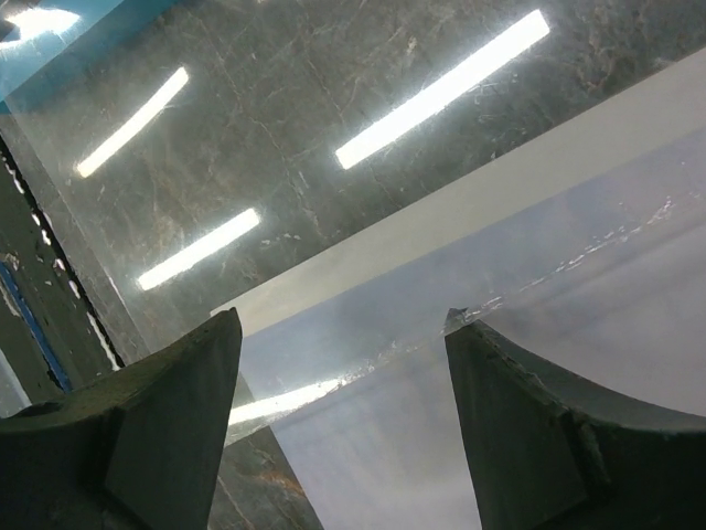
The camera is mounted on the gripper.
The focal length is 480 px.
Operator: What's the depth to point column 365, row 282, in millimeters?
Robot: 172 mm.
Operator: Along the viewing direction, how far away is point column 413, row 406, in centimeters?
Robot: 17.8 cm.
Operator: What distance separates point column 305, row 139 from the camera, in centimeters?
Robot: 17.3 cm.
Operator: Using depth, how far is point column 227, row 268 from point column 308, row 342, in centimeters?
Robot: 5.0 cm.
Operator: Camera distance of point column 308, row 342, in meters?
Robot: 0.193 m.
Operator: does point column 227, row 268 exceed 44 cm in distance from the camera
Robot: No.
